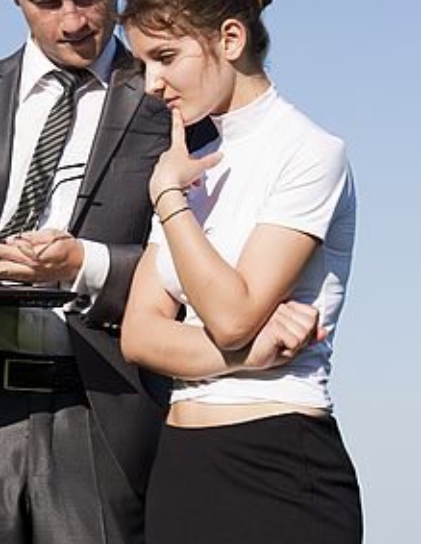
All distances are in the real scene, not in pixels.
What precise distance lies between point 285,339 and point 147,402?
3.22 ft

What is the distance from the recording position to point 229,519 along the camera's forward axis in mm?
4319

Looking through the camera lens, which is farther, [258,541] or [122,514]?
[122,514]

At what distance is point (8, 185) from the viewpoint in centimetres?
523

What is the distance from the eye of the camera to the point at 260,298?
167 inches

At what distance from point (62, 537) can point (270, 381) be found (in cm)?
102

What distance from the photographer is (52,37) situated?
510cm

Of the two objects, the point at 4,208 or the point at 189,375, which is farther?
the point at 4,208

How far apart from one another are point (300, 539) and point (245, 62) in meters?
1.03

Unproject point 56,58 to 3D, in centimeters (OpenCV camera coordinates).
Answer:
(-39, -55, 522)

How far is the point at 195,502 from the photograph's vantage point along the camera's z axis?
4.35 m

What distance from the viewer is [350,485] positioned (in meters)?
4.40

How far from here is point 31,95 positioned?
5.33 metres

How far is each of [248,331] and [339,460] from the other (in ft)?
1.22

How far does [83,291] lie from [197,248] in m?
0.76

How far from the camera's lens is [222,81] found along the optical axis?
441 cm

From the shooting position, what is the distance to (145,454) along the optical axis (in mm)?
5166

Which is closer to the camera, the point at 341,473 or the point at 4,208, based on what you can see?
the point at 341,473

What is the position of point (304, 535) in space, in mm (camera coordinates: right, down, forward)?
(195, 546, 4294)

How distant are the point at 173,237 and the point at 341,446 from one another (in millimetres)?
591

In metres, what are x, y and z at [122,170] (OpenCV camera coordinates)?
(-0.23, -0.26, 5.23)
